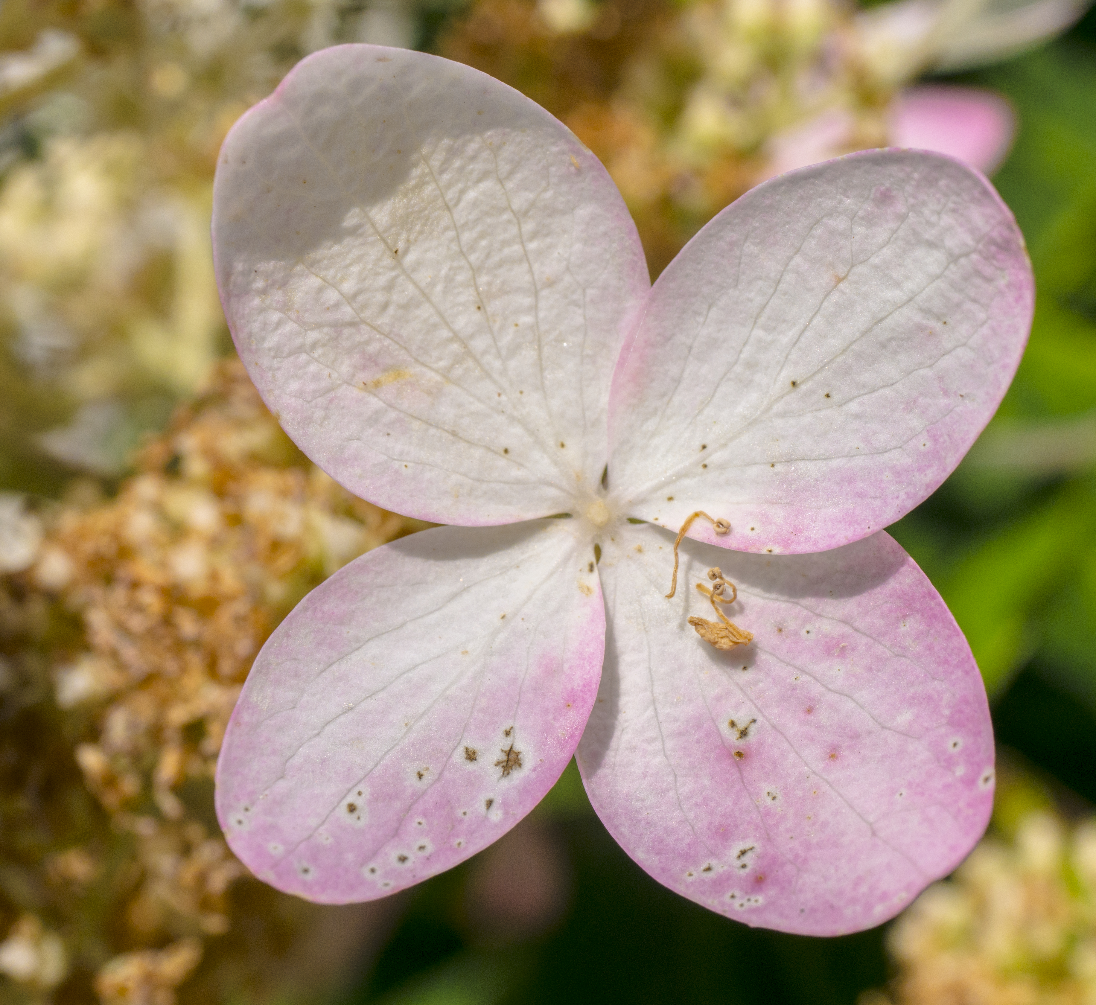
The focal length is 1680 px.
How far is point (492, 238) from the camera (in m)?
0.065
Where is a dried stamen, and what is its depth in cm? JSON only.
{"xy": [681, 534], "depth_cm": 6.7}
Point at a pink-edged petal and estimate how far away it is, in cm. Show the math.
Pixel: (427, 282)
Opposite edges: (305, 62), (551, 512)
Size in pixels = sqrt((551 - 305)^2 + (512 - 62)^2) = 513 px
Actual size ≈ 2.0 cm
Distance from the camera = focal length * actual size / size in pixels = 1680 * 2.0 / 513 = 6.5 cm
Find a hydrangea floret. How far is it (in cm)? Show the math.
Pixel: (589, 492)
Opposite edges: (326, 52), (878, 920)
Size in pixels = sqrt((878 - 326)^2 + (920 - 52)^2) = 1029 px
Actual size ≈ 4.0 cm
Distance from the camera = focal length * actual size / size in pixels = 1680 * 4.0 / 1029 = 6.5 cm
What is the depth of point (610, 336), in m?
0.067
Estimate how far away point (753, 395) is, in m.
0.067
